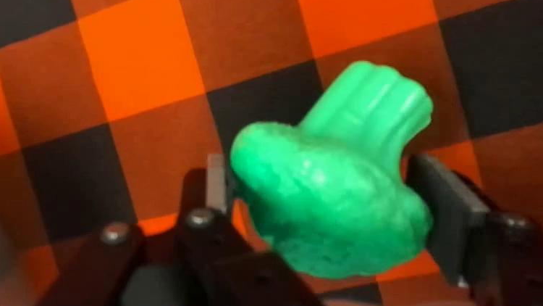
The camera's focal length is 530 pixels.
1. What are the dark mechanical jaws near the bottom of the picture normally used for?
Grasping and picking things up
2. how far away is the surface at (x=427, y=38) from the camera in this shot
Give it in cm. Leave out the unit.
17.5
3. Any idea how far the surface at (x=57, y=93) is from the surface at (x=507, y=117)? Give it in cm. Leave out the unit.
15.9
4. Not the pixel distance, the real one: how far is the surface at (x=132, y=142) from the broccoli toy near (x=327, y=197)? Give it in cm. Leave out the unit.
9.3
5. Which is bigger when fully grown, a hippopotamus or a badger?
A hippopotamus
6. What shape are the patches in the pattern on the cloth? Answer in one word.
Square
7. What's the camera's distance to the broccoli toy near (x=327, y=197)? Give it in cm. Leave out the unit.
13.4
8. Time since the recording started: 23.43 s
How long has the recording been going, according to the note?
The recording has been going for 23.43 seconds.
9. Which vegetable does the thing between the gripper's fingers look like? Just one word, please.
Broccoli
